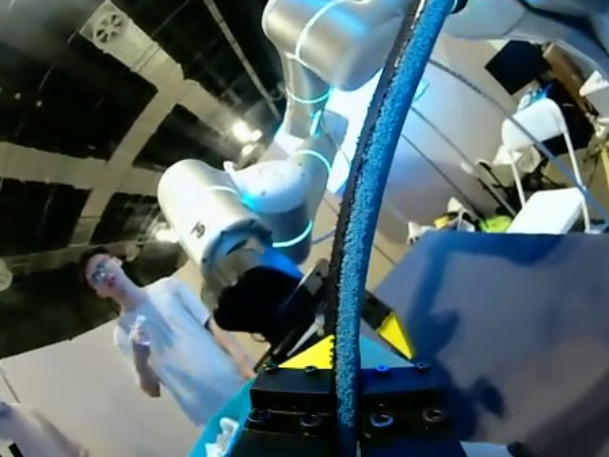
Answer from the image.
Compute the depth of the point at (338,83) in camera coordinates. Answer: ~0.34 m
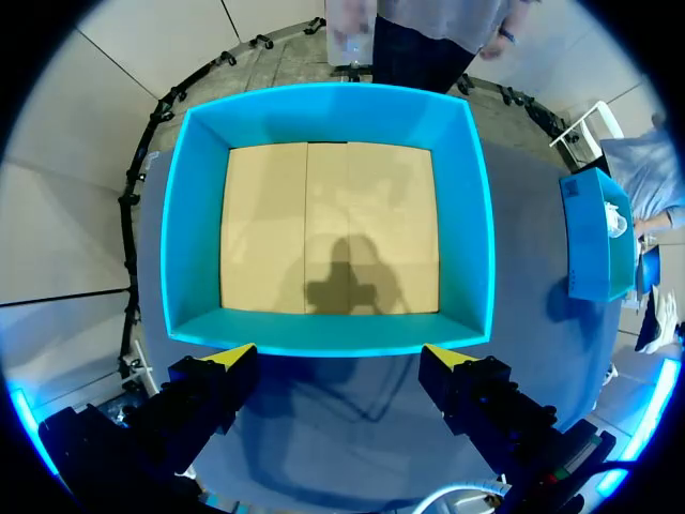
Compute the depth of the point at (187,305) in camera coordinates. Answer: ~0.24 m
